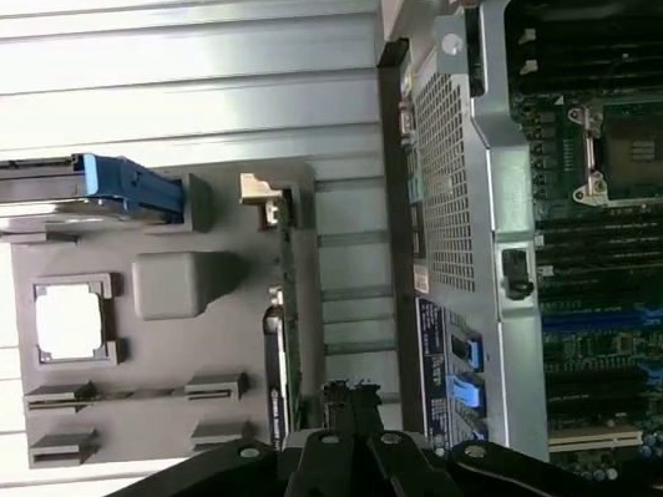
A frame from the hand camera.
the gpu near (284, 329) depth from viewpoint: 27.4 centimeters
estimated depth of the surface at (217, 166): 35.2 centimeters
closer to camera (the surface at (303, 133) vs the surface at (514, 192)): The surface at (514, 192)
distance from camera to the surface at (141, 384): 34.6 centimeters
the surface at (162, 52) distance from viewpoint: 35.4 centimeters
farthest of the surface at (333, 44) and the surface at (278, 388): The surface at (333, 44)
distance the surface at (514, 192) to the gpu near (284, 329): 14.4 centimeters
